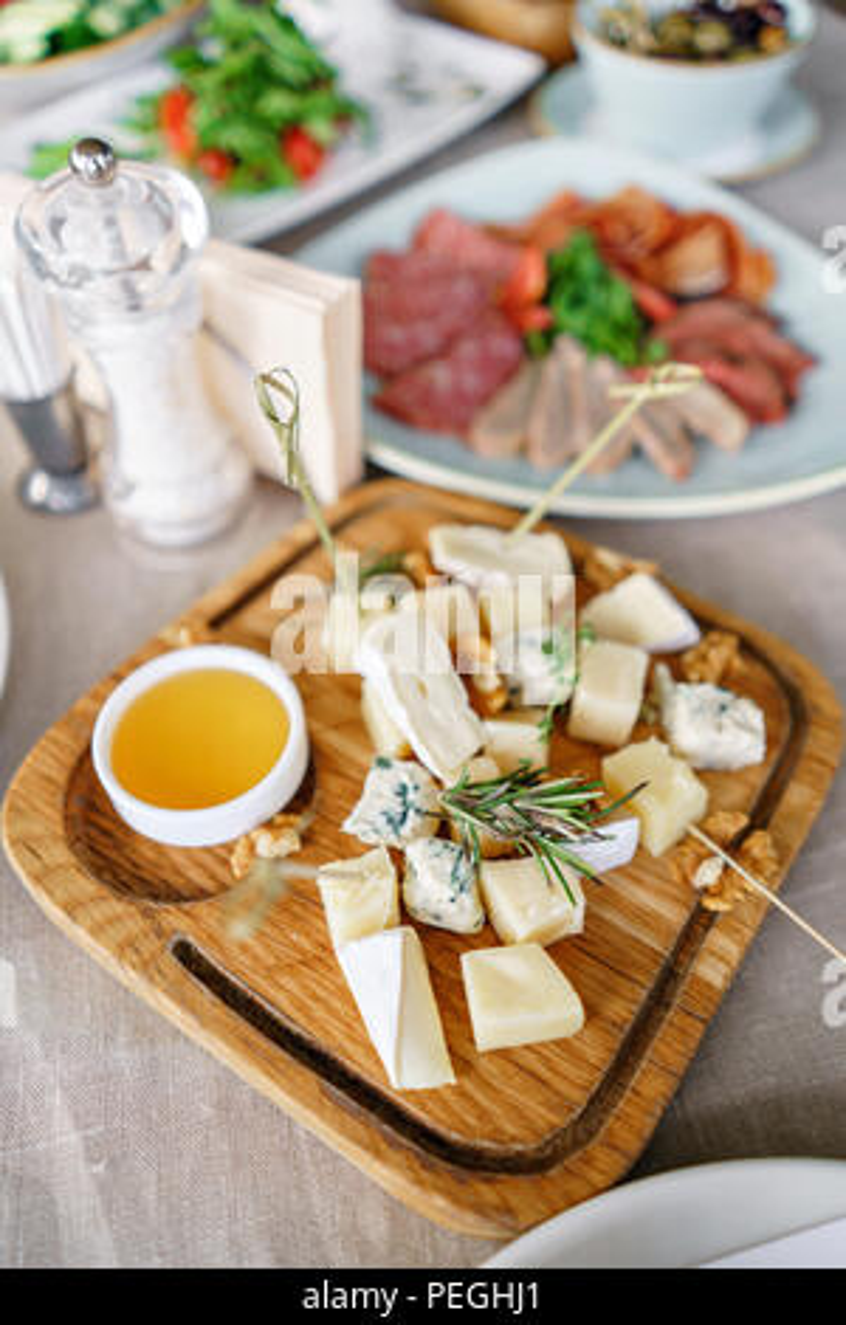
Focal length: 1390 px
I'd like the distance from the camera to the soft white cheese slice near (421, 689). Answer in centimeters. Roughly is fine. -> 41
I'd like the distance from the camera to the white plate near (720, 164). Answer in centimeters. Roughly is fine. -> 65
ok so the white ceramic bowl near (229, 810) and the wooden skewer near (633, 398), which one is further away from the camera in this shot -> wooden skewer
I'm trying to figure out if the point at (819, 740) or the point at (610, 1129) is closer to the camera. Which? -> point at (610, 1129)
